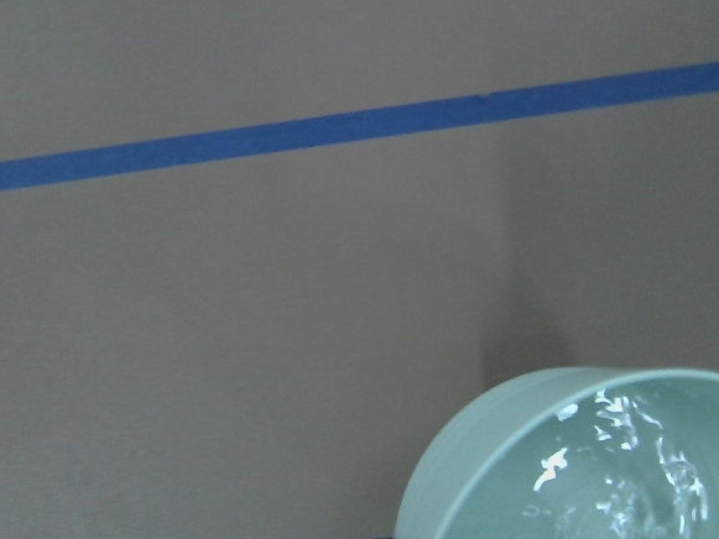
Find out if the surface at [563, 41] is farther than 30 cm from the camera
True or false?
False.
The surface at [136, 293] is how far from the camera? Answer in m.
Around 0.210 m.
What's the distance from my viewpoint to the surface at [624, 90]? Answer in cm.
Around 20.2 cm.
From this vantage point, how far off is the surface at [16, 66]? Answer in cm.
Around 20.2 cm.
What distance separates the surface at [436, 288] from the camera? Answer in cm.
Around 20.8 cm.
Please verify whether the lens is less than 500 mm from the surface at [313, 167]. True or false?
True.
